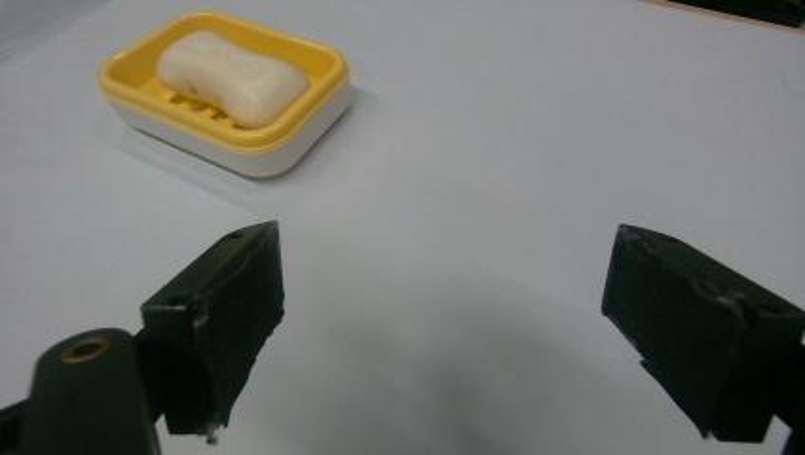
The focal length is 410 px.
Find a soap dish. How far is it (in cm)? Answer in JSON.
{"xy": [259, 152], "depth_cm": 21.0}
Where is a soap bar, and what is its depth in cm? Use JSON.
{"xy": [213, 71], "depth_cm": 22.9}
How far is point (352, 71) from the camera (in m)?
0.299
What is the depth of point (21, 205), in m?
0.224
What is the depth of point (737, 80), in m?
0.300
